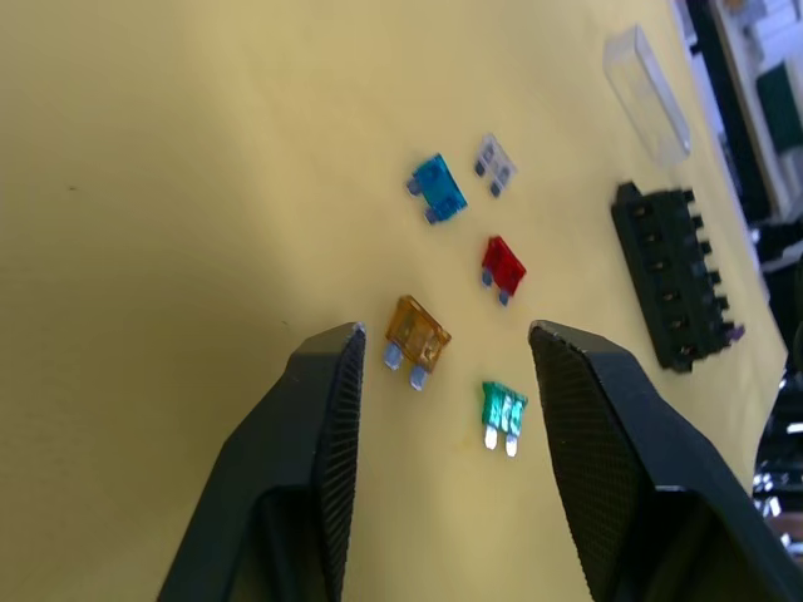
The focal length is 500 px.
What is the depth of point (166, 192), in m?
0.10
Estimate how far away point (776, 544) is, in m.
0.05
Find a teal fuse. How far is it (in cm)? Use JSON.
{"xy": [505, 408], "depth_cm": 14.8}
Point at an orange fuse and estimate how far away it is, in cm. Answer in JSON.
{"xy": [417, 340], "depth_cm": 13.2}
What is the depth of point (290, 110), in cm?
12.4
